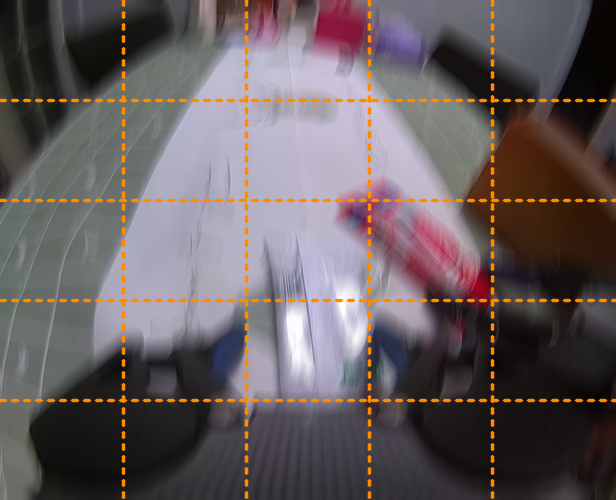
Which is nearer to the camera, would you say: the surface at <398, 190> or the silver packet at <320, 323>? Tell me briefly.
Looks like the silver packet at <320, 323>.
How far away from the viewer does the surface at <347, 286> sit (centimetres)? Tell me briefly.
It's 18.1cm away.
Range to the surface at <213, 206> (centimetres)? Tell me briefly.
The surface at <213, 206> sits about 21.6cm away.
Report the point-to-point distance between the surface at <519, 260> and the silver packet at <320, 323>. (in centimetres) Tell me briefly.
It comes to 21.4cm.
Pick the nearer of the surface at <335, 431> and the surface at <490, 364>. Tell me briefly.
The surface at <335, 431> is closer to the camera.
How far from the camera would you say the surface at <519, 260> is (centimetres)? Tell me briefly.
The depth is 22.9cm.
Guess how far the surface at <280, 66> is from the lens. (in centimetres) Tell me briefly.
44.7cm.
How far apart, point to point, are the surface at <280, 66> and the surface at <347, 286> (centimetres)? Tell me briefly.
approx 46.3cm
